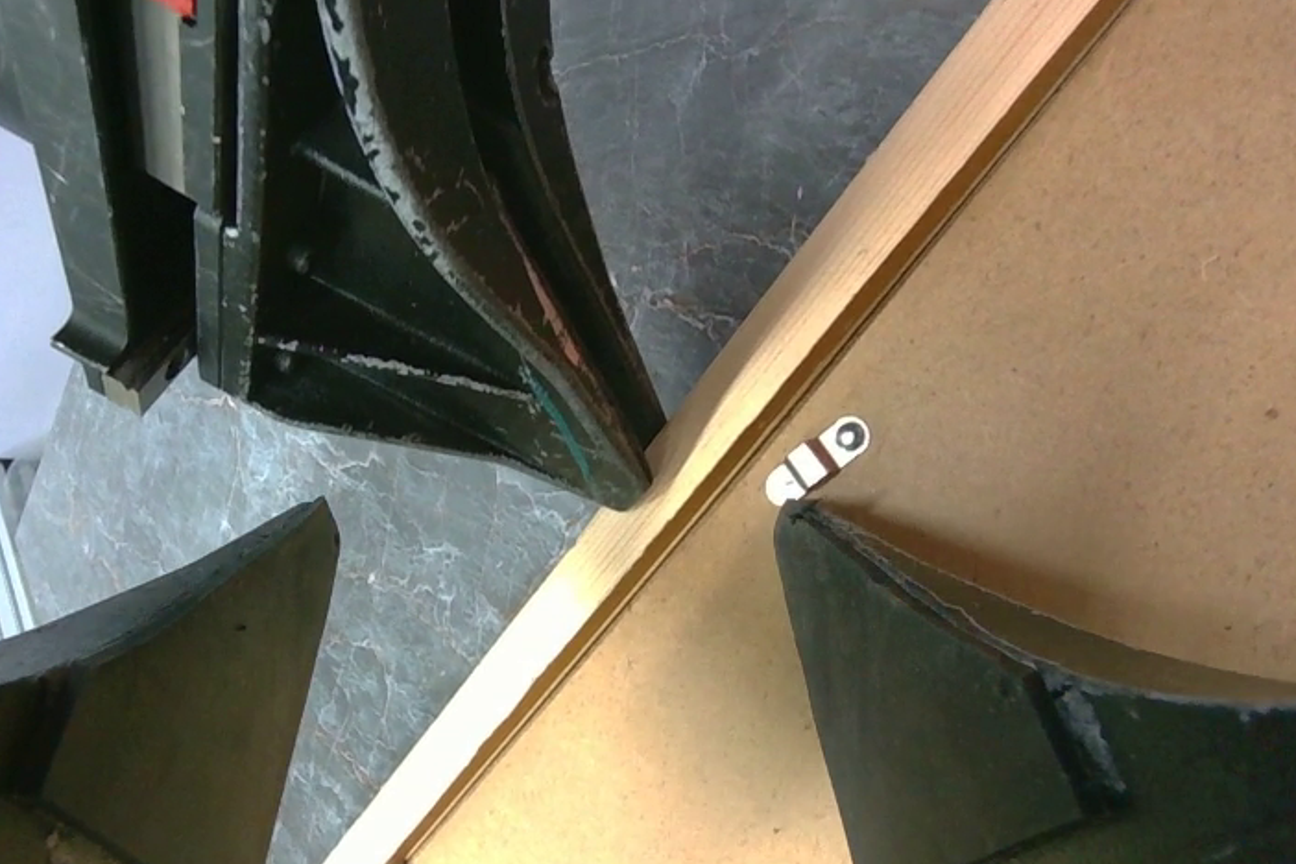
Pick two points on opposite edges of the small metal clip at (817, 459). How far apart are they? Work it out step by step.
Real size ≈ 2.3 cm
Edges: (767, 493), (867, 427)
Apparent size = sqrt((867 - 767)^2 + (493 - 427)^2) = 120 px
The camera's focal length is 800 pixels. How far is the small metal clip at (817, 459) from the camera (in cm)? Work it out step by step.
Depth = focal length * real size / apparent size = 800 * 2.3 / 120 = 15.3 cm
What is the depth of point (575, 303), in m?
0.14
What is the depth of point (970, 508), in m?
0.13
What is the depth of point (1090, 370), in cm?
12.4
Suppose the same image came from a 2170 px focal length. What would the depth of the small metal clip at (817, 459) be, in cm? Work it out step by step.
Depth = focal length * real size / apparent size = 2170 * 2.3 / 120 = 41.6 cm
